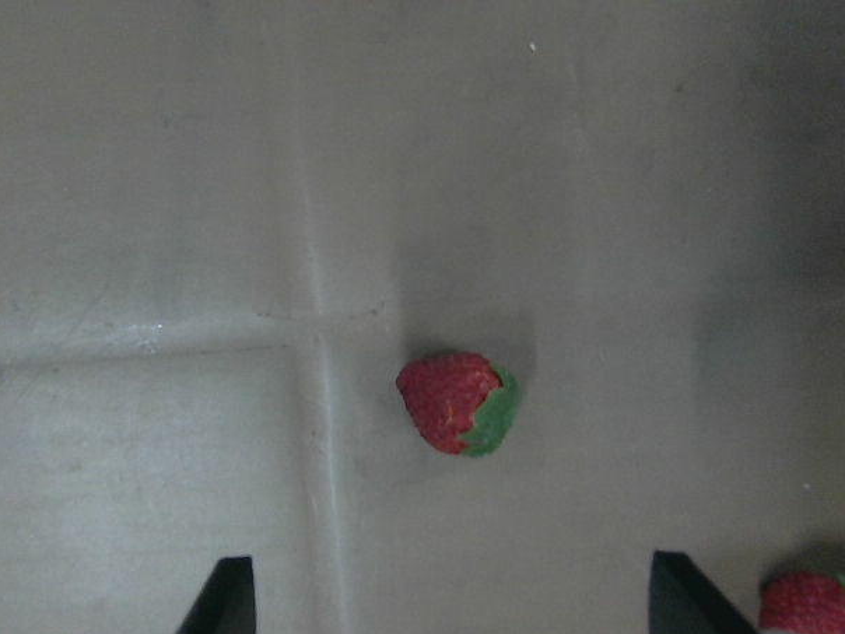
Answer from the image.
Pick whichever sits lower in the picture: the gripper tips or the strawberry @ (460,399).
the gripper tips
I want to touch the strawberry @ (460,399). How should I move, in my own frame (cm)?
right 0.5 centimeters, up 3.8 centimeters, forward 2.4 centimeters
